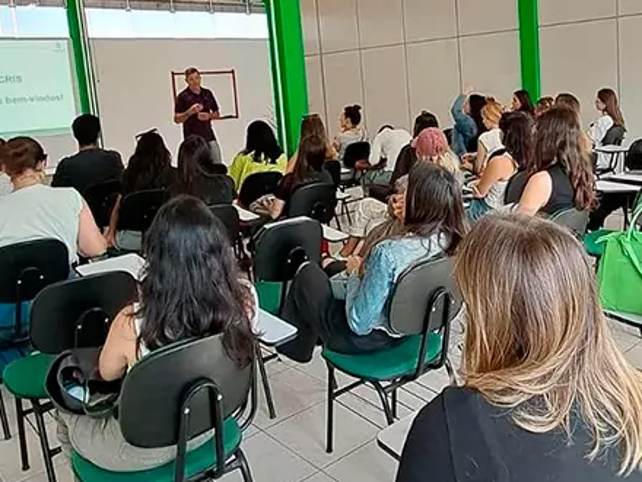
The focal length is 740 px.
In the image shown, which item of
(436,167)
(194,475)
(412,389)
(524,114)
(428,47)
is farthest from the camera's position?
(428,47)

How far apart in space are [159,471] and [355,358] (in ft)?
3.09

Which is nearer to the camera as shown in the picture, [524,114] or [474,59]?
[524,114]

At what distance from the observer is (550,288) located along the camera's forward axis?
1.03m

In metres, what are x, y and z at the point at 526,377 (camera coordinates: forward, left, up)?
(0.99, -0.28, -0.19)

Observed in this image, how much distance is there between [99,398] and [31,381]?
0.73 m

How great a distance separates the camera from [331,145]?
7232 millimetres

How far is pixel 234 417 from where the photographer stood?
2.16 m

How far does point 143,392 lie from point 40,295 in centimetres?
93

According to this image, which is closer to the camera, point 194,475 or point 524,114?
point 194,475

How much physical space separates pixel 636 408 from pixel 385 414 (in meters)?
2.11

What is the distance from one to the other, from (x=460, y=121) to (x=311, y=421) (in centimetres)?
545

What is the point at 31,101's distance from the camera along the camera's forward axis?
11149 mm

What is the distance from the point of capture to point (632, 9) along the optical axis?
26.2 ft

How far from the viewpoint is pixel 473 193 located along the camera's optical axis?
15.2 feet

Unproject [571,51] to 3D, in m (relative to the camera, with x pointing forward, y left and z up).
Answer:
(8.68, -3.01, 2.27)

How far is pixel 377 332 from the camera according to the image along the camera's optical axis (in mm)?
2699

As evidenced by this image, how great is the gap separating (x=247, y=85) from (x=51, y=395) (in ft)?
38.0

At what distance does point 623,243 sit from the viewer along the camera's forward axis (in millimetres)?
2155

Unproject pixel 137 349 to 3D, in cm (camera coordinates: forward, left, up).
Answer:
(200, 47, -29)

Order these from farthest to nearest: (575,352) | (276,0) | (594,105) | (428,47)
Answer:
1. (428,47)
2. (594,105)
3. (276,0)
4. (575,352)

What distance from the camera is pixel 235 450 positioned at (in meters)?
2.10

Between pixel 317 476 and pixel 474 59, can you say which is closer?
pixel 317 476
